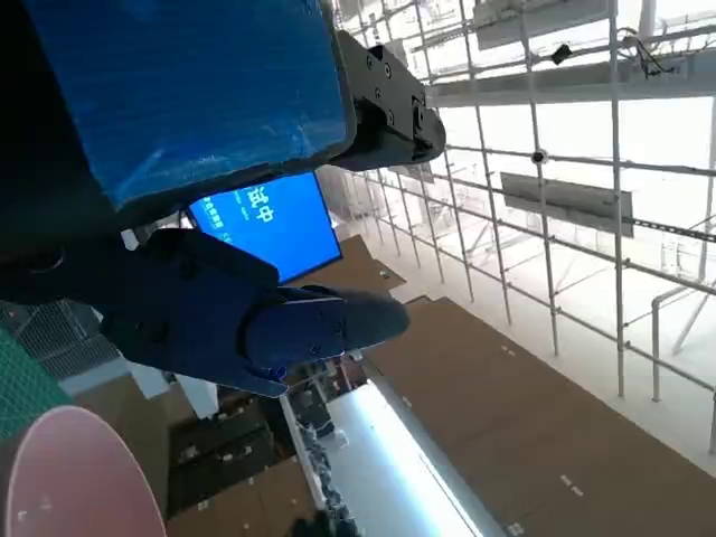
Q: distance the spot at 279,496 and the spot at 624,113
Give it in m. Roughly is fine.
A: 3.2 metres
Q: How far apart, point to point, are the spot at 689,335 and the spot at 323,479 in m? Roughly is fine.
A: 2.6 metres
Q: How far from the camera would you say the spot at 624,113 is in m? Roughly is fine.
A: 2.8 metres
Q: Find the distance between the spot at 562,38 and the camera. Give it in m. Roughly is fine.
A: 3.0 metres
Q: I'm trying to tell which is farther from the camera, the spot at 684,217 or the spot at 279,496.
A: the spot at 684,217
